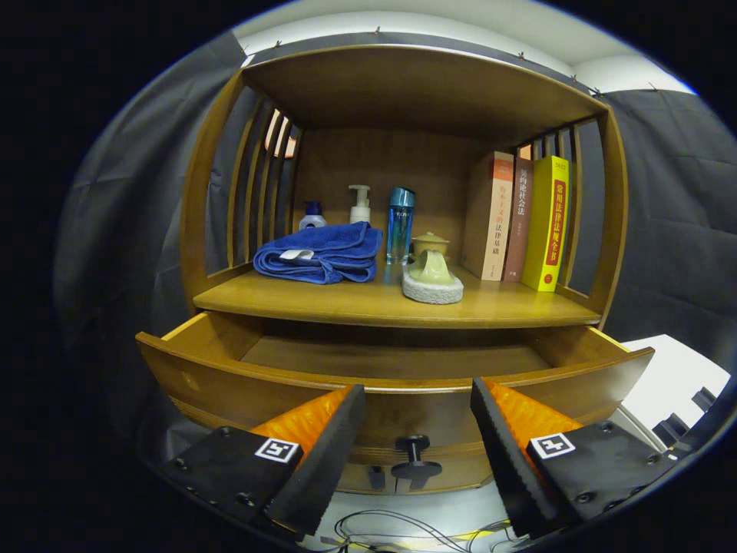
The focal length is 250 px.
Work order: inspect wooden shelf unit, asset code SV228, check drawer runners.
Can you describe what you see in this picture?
Your two gripper fingers are in front of a wooden cabinet with an open drawer, and its shelf holds a blue towel, some bottles, a pale green-handled item and three books.

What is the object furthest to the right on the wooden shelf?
It is a thick yellow book with a red label on its spine.

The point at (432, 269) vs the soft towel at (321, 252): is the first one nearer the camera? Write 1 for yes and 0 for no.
1

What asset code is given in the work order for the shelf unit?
SV228

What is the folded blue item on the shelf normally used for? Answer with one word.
Drying

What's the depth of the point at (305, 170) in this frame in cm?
Maybe 54.7 cm.

